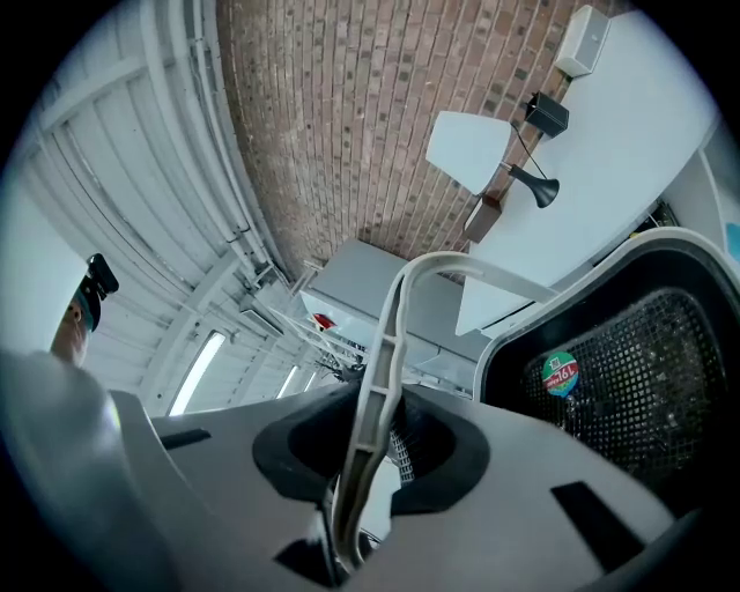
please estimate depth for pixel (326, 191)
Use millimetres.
1039 mm

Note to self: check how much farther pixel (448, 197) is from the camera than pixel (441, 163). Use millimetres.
403 mm

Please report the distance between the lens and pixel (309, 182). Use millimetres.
1017 mm

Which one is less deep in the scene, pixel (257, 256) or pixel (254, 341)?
Pixel (257, 256)

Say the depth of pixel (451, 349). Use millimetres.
905 mm

